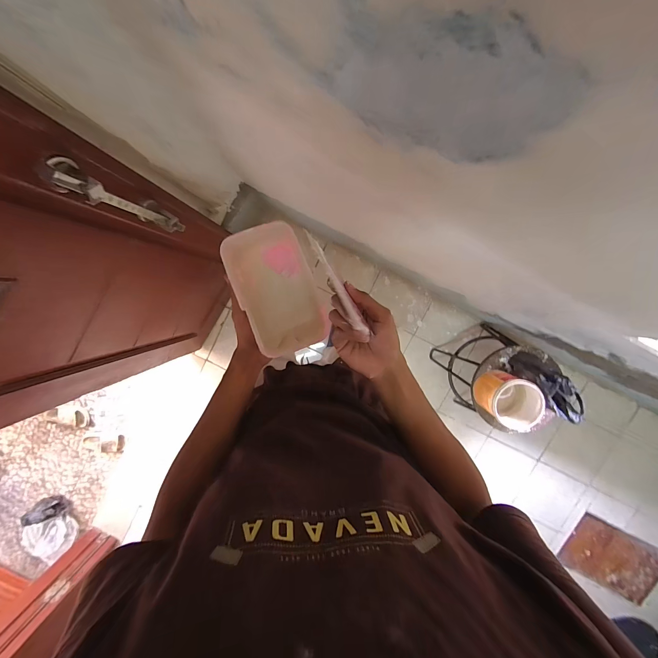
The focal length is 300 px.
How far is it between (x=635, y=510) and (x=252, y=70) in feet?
8.123

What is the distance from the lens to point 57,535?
1616 mm

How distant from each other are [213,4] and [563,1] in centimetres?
38.8

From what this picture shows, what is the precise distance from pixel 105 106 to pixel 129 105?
0.158 ft

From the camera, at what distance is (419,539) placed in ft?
0.824

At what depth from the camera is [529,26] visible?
228 millimetres

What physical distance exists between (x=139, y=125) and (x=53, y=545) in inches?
82.83

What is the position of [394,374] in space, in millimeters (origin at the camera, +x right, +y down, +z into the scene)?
(89, 62, 412)

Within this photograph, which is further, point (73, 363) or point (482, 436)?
point (482, 436)

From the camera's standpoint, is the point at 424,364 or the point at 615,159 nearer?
the point at 615,159

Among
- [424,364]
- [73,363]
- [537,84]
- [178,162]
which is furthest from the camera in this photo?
[424,364]

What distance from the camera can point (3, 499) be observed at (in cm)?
167.8

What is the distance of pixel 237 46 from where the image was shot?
429 millimetres

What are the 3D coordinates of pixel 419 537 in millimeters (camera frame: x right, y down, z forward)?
(76, 175, 254)

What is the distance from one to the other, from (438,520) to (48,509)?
7.361 ft

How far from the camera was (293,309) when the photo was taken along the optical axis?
50.4 centimetres

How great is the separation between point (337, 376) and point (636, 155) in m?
0.692

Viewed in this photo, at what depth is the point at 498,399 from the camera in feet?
3.258

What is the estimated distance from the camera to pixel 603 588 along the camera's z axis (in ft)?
5.612

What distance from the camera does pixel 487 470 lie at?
62.56 inches

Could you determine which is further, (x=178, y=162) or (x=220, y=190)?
(x=220, y=190)

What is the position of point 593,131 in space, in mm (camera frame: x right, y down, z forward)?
(537, -401, 615)

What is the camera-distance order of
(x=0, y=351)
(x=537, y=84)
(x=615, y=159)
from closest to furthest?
(x=537, y=84), (x=0, y=351), (x=615, y=159)
